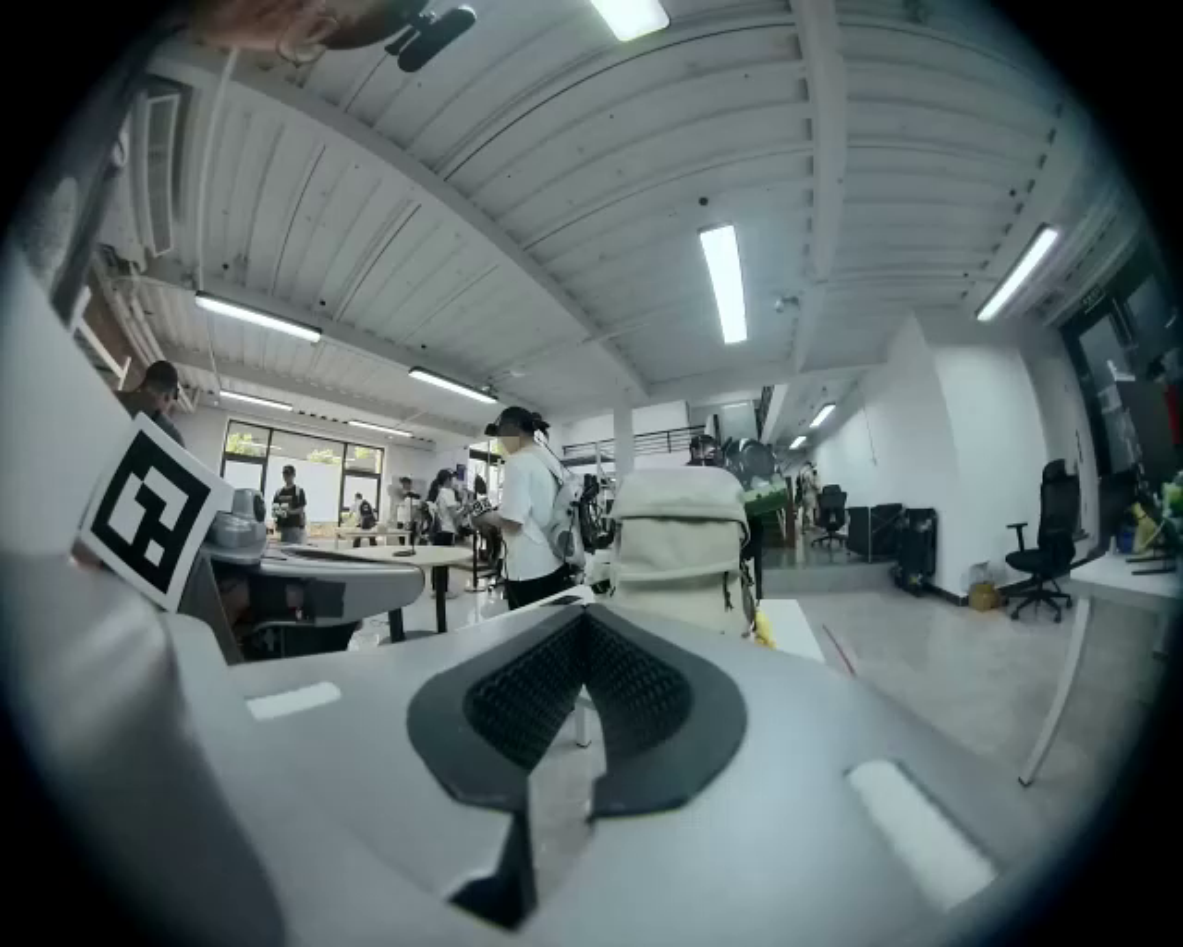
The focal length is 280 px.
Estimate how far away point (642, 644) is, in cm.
7.7
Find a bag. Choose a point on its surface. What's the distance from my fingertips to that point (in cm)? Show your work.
Where the fingertips would meet: pixel (571, 599), depth: about 10.7 cm
Bag: pixel (679, 520), depth: about 53.6 cm
Ahead = object depth - fingertip depth = 53.6 - 10.7 = 42.9 cm
Right of the fingertips: about 18.9 cm
Down from the fingertips: about 5.1 cm
Distance = sqrt(ahead^2 + right^2 + down^2) = sqrt(42.9^2 + 18.9^2 + 5.1^2) = 47.2 cm
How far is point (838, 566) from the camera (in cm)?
310.0
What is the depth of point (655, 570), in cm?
51.3
